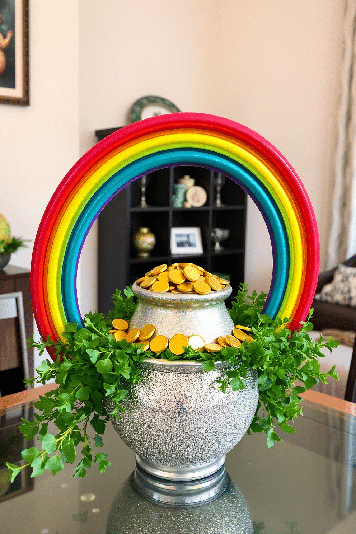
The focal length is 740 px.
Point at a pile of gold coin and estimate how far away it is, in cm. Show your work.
Pixel: (177, 339)
Endpoints: (109, 332), (251, 342)
Span in the image = sqrt((251 - 109)^2 + (342 - 332)^2) = 142 px
True span: about 22.5 cm
Depth = focal length * true span / span in the image = 740 * 22.5 / 142 = 117.3 cm
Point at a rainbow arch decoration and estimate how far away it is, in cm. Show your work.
Pixel: (161, 154)
Endpoints: (41, 222), (306, 194)
Span in the image = sqrt((306 - 41)^2 + (222 - 194)^2) = 266 px
True span: about 45.1 cm
Depth = focal length * true span / span in the image = 740 * 45.1 / 266 = 125.5 cm
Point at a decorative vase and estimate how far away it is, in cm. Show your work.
Pixel: (183, 403)
Endpoints: (181, 504), (184, 295)
Span in the image = sqrt((184 - 181)^2 + (504 - 295)^2) = 209 px
True span: about 33.1 cm
Depth = focal length * true span / span in the image = 740 * 33.1 / 209 = 117.2 cm
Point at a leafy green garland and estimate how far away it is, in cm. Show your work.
Pixel: (118, 366)
Endpoints: (22, 420), (335, 343)
Span in the image = sqrt((335 - 22)^2 + (420 - 343)^2) = 322 px
True span: about 50.9 cm
Depth = focal length * true span / span in the image = 740 * 50.9 / 322 = 117.0 cm
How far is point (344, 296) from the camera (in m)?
4.100
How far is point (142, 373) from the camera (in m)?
1.141
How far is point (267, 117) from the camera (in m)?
5.152
